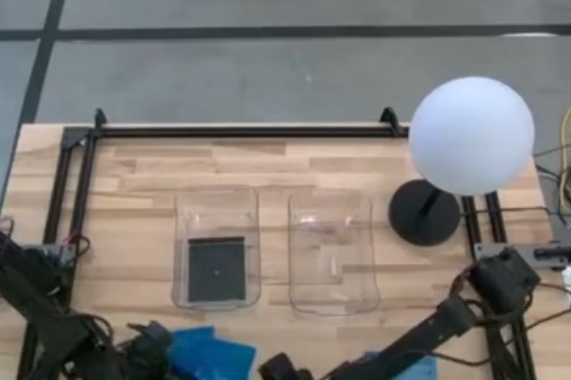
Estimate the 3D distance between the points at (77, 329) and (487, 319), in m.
0.572
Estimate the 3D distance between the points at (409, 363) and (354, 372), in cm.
7.7
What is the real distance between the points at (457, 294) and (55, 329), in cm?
56.4
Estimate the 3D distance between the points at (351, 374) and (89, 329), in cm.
39.2
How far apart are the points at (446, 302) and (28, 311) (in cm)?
57.3
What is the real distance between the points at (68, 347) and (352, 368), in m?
0.414
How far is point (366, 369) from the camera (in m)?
0.692
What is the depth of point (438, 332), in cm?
65.7
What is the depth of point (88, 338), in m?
0.743
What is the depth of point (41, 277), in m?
0.897
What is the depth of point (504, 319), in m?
0.652
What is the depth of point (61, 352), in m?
0.727
